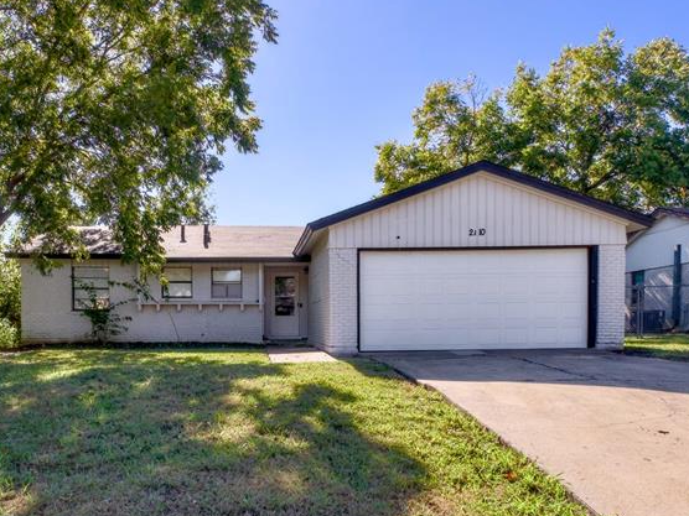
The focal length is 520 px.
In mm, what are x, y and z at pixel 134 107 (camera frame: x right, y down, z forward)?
(-4150, -2903, 10274)

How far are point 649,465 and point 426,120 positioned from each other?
69.0 ft

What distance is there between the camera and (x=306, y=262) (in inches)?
590

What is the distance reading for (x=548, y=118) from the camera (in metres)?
22.6

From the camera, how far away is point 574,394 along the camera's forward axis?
638 centimetres

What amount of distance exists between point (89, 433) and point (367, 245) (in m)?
7.23

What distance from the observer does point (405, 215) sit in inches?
433

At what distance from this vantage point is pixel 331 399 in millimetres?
5848

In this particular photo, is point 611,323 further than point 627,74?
No

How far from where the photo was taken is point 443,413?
5335 millimetres

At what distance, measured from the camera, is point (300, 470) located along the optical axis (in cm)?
368

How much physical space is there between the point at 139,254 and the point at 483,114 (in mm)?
16466

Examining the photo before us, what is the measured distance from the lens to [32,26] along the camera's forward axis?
11.4 m

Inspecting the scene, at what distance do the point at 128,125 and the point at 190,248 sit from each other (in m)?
5.43

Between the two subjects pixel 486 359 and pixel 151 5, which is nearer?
pixel 486 359

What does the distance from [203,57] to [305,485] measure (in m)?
11.3

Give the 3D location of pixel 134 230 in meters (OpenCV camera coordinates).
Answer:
(-4.72, -0.56, 11.41)

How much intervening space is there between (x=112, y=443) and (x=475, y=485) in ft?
9.66

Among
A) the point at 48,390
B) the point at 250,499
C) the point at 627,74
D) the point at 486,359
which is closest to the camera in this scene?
the point at 250,499

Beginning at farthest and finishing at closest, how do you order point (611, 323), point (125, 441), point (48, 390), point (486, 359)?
point (611, 323)
point (486, 359)
point (48, 390)
point (125, 441)

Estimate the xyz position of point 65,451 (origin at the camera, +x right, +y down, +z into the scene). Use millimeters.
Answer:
(-2291, 1583, 3961)

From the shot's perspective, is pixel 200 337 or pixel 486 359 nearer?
pixel 486 359

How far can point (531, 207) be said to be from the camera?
11.3 meters
